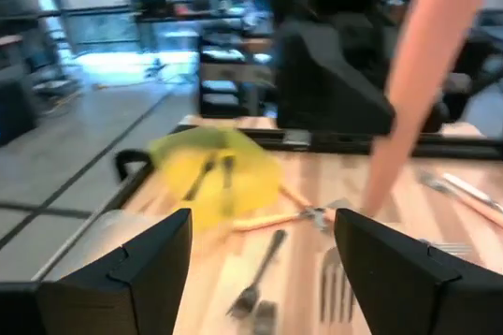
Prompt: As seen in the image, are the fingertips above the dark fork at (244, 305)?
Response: Yes.

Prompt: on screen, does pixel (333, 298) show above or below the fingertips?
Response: Pixel (333, 298) appears below the fingertips in the photo.

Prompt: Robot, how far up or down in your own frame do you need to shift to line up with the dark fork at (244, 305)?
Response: Shift 9.3 inches down to line up.

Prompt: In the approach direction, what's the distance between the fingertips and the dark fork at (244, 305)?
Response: Estimated 8.0 inches.

